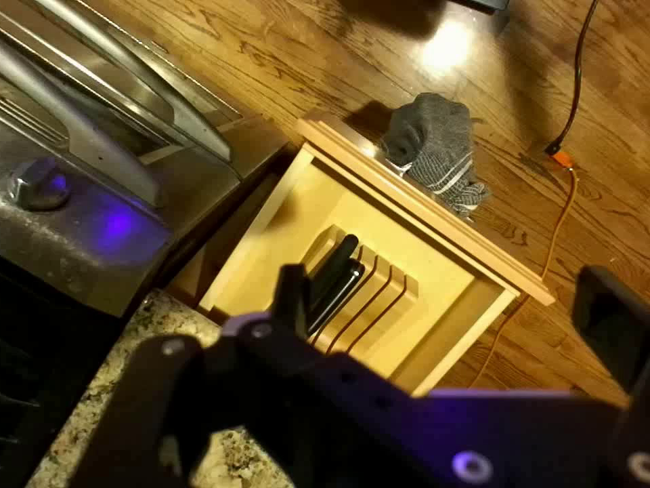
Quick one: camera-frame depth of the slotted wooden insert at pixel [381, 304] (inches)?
23.8 inches
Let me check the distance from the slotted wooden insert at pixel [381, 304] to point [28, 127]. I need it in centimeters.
42.3 centimeters
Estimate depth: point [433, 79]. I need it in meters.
1.224 meters
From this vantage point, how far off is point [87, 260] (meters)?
0.474 meters
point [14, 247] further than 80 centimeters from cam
No
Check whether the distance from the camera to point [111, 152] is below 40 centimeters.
No
